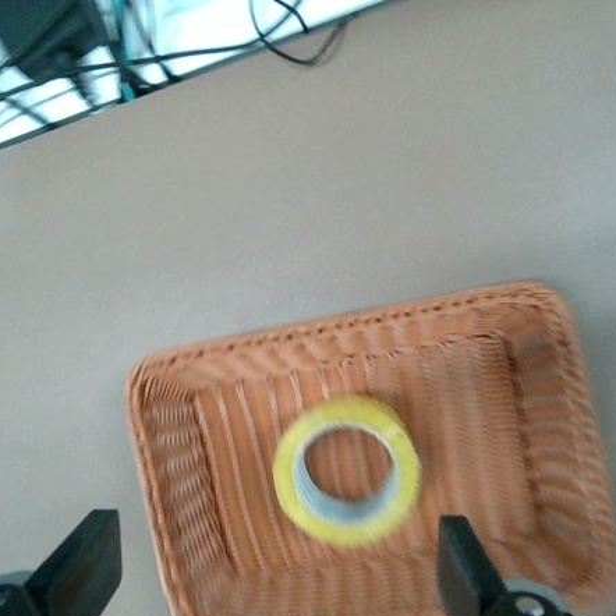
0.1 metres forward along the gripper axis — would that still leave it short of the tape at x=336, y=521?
yes

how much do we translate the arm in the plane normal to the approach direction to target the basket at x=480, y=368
right: 0.147 metres, up: 0.014 metres

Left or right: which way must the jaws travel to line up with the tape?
right

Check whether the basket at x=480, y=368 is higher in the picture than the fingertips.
yes

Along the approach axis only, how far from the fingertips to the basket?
0.288 metres

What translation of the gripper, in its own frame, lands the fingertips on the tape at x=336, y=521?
right: 0.027 metres, down: 0.105 metres, forward: 0.257 metres

